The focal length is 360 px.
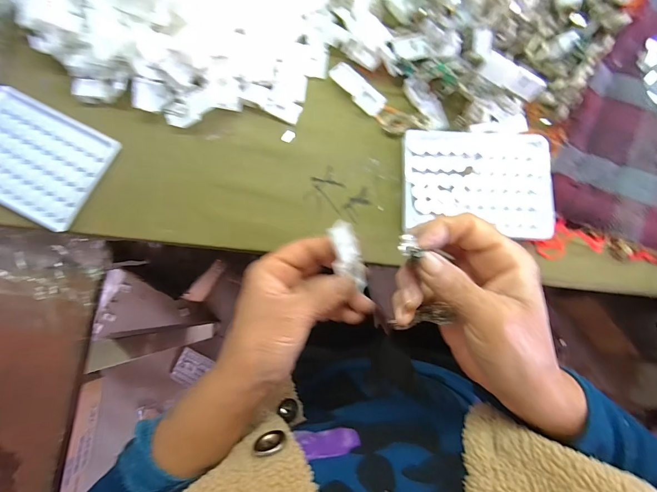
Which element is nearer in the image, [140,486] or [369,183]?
[140,486]

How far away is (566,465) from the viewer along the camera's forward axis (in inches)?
8.13

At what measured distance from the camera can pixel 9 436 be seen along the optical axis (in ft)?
1.105

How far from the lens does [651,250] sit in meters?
0.325

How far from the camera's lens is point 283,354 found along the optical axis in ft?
0.855

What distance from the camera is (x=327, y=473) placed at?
0.787 ft

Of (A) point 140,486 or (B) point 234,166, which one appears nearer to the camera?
(A) point 140,486

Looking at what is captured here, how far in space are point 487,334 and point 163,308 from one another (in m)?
1.032

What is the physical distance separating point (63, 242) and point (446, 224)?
1.172 ft

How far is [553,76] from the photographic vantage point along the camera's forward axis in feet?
1.106

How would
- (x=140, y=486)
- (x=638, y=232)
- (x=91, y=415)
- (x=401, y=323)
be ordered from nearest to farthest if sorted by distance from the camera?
(x=401, y=323) < (x=140, y=486) < (x=638, y=232) < (x=91, y=415)

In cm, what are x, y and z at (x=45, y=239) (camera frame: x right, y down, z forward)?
(-27.5, -0.6, 35.0)

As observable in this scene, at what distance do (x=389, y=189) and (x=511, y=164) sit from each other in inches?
4.45

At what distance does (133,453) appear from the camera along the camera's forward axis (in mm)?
265

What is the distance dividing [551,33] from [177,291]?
861mm

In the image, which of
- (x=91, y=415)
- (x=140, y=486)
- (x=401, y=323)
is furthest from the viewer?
(x=91, y=415)

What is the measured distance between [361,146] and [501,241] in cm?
17.1

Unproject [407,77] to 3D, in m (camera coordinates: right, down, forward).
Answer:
(0.075, -0.160, 0.341)

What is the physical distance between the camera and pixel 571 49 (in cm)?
32.5

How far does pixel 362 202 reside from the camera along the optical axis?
1.100ft

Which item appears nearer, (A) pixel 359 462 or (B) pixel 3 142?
(A) pixel 359 462

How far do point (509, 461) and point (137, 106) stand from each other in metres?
0.398

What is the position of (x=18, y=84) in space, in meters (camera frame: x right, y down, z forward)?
(-0.301, -0.157, 0.349)
